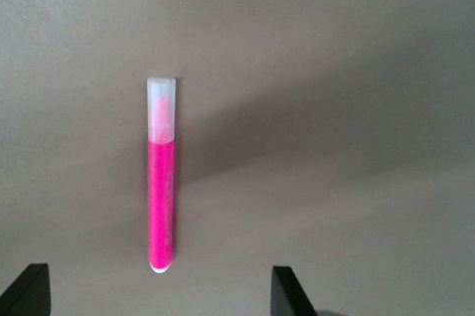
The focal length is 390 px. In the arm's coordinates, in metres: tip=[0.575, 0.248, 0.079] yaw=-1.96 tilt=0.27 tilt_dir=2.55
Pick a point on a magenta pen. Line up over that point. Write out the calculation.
Magenta pen: pixel (159, 184)
Going straight down, the gripper lands at: (179, 177)
Gap right in the image ≈ -0.012 m
Gap up in the image ≈ 0.000 m
Image right, in the arm's axes = (cos(yaw), sin(yaw)) = (cos(-1.96), sin(-1.96)) = (-0.379, -0.925)
Image up, in the arm's axes = (-sin(yaw), cos(yaw)) = (0.925, -0.379)
Move = gap right × image right + gap up × image up = -0.012 × (-0.379, -0.925) + 0.000 × (0.925, -0.379) = (0.005, 0.011) m
Goal = tip + move = (0.575, 0.248) + (0.005, 0.011) = (0.580, 0.259) m
Distance to move = √(0.005² + 0.011²) = 0.012 m
Lined up to begin with (within 0.02 m)? 0.012 < 0.02, so yes
